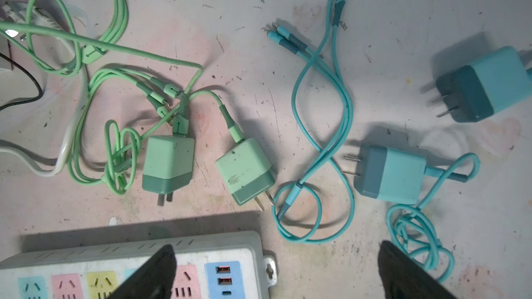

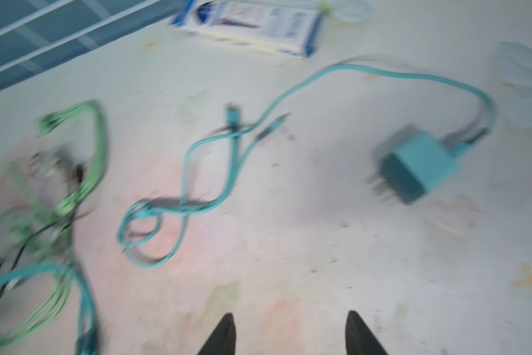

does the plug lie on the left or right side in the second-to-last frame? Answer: right
